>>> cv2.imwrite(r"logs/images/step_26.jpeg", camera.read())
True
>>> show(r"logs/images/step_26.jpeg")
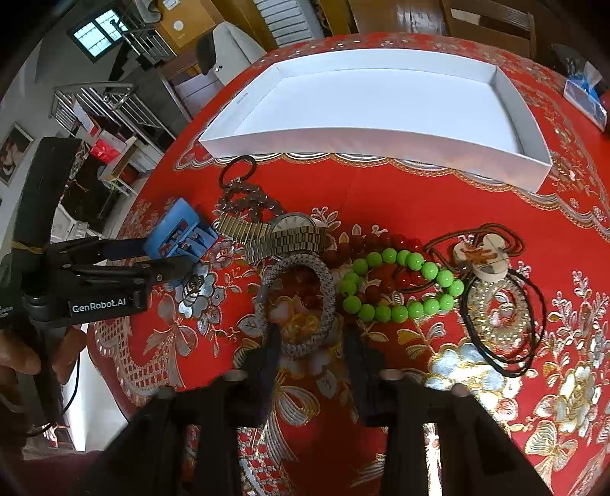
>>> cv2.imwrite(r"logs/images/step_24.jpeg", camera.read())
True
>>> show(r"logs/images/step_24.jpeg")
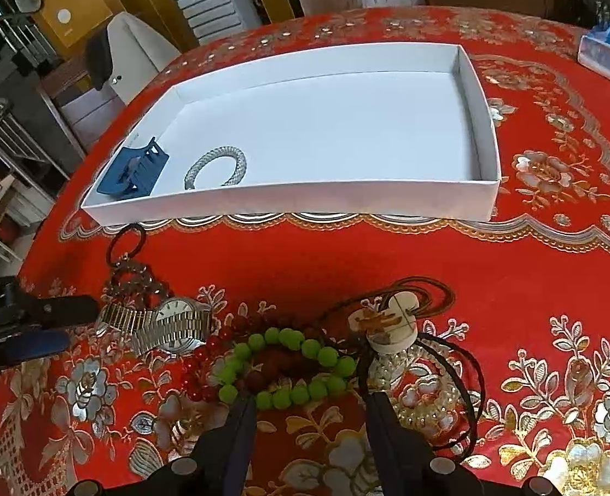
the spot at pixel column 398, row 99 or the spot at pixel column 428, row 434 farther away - The spot at pixel column 398, row 99
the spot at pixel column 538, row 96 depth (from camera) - 25 cm
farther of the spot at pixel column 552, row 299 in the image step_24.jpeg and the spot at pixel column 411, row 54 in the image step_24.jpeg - The spot at pixel column 411, row 54 in the image step_24.jpeg
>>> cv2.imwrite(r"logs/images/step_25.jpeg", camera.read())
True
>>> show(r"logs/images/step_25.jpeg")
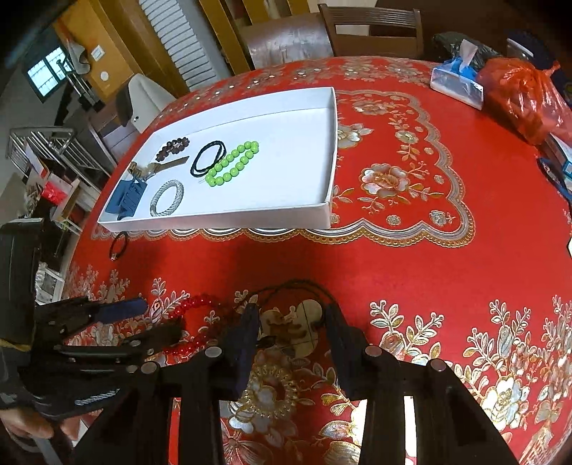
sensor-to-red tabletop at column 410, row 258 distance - 15 cm
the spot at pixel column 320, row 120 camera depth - 24 cm
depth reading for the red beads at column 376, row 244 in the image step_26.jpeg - 14 cm
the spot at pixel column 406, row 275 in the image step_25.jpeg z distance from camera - 14 cm
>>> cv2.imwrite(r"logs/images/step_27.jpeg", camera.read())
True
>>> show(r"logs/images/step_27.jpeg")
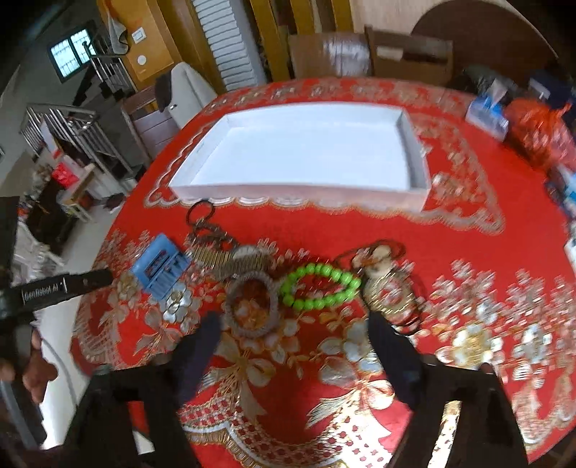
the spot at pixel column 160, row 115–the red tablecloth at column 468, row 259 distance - 116 cm
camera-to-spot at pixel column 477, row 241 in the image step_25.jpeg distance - 14 cm
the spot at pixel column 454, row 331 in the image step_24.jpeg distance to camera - 15 cm
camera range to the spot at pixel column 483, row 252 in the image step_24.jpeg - 17 cm
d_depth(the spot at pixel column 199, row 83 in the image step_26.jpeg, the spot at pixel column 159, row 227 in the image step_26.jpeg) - 49 cm
